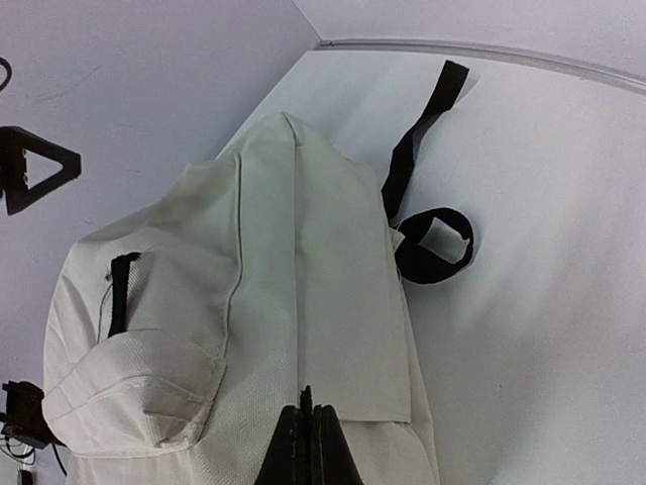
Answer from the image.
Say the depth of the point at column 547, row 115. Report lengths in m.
Roughly 0.259 meters from the viewpoint.
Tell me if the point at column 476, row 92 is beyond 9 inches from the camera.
Yes
